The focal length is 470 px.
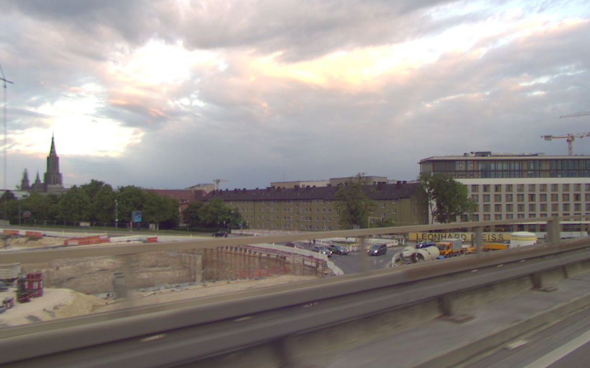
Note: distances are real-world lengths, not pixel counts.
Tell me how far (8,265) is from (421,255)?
60365 millimetres

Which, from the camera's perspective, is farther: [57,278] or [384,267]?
[57,278]

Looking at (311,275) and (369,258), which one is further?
(369,258)

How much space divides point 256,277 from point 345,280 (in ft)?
67.1

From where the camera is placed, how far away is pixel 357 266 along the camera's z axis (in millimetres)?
69330

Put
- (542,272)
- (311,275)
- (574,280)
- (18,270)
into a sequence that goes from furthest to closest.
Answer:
(18,270) > (311,275) > (574,280) > (542,272)

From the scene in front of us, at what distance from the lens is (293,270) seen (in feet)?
239

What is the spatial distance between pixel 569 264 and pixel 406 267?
2365 inches

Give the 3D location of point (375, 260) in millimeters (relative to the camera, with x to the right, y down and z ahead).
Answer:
(13089, 11969, 77210)

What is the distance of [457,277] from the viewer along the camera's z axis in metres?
56.3

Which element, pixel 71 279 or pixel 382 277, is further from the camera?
pixel 71 279

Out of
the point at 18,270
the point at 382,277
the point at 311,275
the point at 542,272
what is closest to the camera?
the point at 542,272

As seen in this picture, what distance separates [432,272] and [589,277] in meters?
28.2

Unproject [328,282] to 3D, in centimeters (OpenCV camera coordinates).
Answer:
(451, 1265, 6253)

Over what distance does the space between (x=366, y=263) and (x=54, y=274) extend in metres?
51.7

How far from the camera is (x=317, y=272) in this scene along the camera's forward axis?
67.4 meters

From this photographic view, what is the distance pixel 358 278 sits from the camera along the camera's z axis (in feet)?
193

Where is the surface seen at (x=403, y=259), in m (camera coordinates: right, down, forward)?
(16.83, 11.41, 74.26)

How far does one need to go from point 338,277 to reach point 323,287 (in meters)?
9.14

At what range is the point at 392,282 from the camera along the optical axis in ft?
185

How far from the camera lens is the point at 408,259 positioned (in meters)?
76.9

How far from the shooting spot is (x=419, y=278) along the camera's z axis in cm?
5646

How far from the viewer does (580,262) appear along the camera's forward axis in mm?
8251
